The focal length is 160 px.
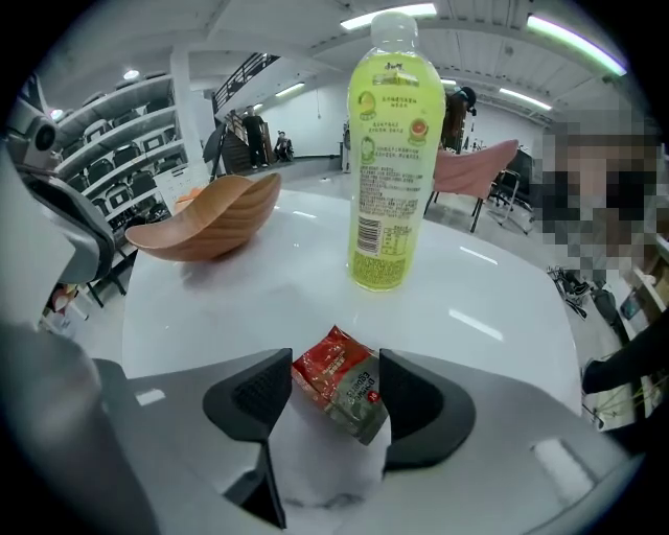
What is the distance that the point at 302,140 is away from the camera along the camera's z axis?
13.877 feet

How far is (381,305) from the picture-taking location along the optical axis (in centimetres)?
14.4

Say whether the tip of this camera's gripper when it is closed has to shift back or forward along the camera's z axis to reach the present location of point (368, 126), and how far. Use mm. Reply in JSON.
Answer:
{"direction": "back", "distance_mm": 37}

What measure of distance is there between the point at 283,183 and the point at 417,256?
10.587 ft

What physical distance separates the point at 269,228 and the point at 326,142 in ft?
16.919

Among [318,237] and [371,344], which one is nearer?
[371,344]

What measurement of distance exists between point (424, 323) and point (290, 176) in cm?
368.3

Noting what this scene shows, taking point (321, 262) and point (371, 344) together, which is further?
point (321, 262)

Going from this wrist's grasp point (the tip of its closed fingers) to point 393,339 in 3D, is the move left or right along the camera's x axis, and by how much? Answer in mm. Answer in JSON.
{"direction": "right", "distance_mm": 55}

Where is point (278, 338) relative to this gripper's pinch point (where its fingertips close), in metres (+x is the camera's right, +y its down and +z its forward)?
(-0.040, 0.003, 0.018)

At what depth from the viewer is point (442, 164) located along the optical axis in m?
1.023

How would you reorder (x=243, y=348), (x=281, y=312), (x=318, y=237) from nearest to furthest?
(x=243, y=348), (x=281, y=312), (x=318, y=237)

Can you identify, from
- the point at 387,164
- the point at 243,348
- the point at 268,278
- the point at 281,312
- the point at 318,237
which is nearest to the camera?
the point at 387,164

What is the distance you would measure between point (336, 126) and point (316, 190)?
3.081 meters

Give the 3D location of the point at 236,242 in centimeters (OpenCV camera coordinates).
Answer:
(-12.0, -3.6, 17.6)

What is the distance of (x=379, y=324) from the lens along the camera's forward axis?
0.130 metres

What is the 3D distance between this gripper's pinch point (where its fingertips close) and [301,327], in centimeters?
3.3

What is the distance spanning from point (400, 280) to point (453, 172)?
151.5cm

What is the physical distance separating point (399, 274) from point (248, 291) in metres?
0.159

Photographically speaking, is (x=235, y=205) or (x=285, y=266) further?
(x=285, y=266)

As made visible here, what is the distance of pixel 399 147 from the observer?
71 mm

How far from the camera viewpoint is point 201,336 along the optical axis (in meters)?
0.122

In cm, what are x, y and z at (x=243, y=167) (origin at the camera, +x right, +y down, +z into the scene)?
(-262.7, -299.7, 369.0)

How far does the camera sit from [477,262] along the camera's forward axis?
181 mm

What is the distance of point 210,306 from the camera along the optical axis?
0.492 feet

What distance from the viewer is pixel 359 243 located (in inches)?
4.93

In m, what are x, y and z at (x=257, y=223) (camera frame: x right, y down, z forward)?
(-0.094, -0.060, 0.179)
